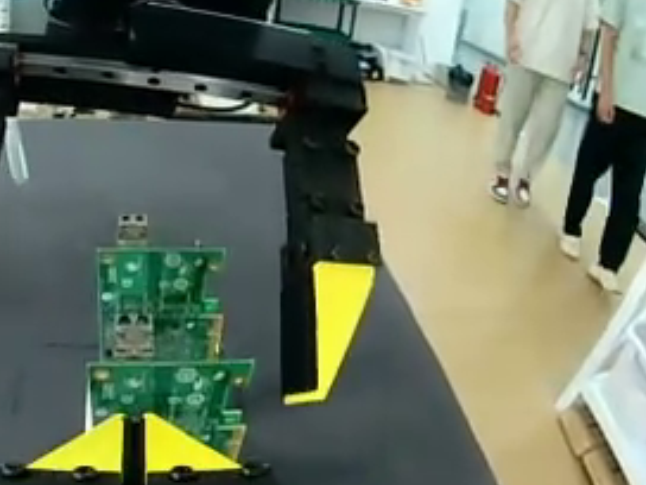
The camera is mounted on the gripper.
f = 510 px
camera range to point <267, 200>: 594 millimeters.
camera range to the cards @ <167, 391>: 187 millimeters.
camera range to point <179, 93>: 156 millimeters.
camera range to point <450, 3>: 4389 millimeters.
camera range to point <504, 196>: 2690 millimeters.
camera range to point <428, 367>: 420 millimeters.
